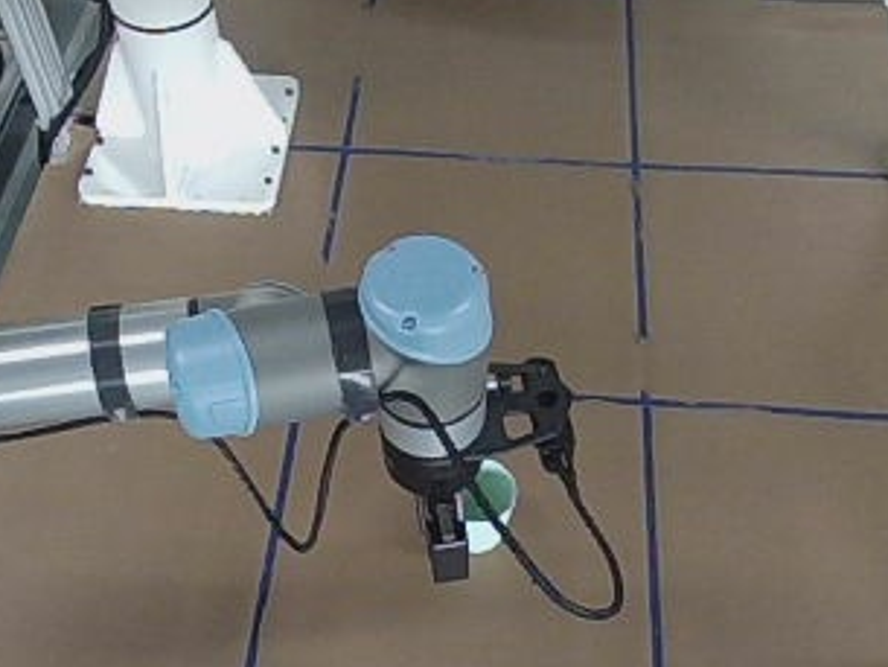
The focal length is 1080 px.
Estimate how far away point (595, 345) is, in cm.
128.6
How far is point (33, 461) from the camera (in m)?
1.19
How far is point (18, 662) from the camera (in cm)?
105.6
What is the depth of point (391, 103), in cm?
153.9
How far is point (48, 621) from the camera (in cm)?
108.0
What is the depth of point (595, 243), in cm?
137.9
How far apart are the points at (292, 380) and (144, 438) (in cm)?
63.4
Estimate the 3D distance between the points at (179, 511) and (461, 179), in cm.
60.2
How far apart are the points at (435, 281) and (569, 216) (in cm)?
83.3
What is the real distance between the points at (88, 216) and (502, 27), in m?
0.69
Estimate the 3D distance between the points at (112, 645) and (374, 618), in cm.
26.0
